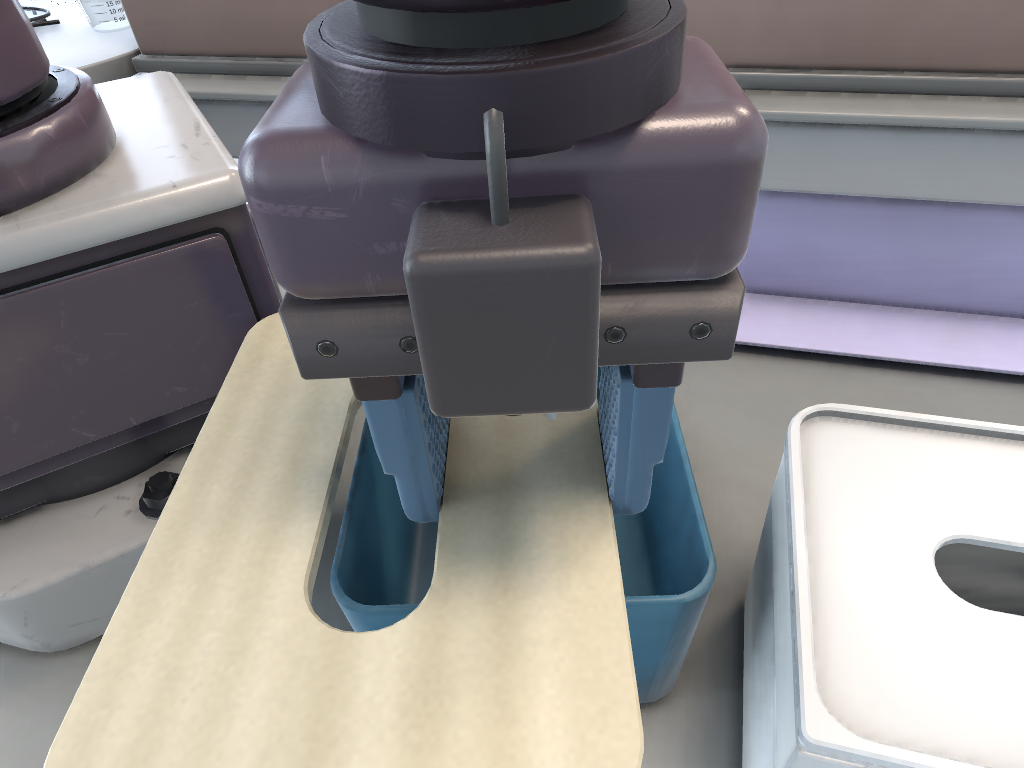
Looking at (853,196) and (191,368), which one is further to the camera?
(853,196)

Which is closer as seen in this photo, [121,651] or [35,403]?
[121,651]

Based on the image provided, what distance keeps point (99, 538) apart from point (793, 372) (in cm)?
38.4

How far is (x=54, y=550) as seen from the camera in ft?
0.975

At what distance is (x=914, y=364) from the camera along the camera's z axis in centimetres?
42.2

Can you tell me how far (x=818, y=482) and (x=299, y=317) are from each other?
17.2 centimetres

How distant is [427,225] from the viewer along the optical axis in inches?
4.48

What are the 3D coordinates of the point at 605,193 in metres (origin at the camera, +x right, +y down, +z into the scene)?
(0.017, -0.034, 0.121)

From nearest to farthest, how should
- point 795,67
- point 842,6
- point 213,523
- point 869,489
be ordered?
1. point 213,523
2. point 869,489
3. point 842,6
4. point 795,67

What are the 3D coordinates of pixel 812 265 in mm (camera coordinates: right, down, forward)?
(197, -78, 447)

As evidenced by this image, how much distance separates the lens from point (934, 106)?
362 mm

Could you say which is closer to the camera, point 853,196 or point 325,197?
point 325,197

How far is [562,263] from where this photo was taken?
10.6cm

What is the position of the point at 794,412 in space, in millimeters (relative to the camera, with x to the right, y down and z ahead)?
(165, 17, 397)

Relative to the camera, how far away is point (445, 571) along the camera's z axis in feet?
0.582

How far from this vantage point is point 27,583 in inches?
11.23

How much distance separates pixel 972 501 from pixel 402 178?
0.202 m

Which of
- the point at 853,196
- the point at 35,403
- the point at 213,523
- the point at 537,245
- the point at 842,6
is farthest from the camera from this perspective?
the point at 853,196

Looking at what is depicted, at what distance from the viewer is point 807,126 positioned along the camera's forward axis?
1.231ft

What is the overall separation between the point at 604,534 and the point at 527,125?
0.114 meters

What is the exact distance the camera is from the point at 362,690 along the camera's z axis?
0.509 feet

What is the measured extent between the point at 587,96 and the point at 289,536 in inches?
5.53

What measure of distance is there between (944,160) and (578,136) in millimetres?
352
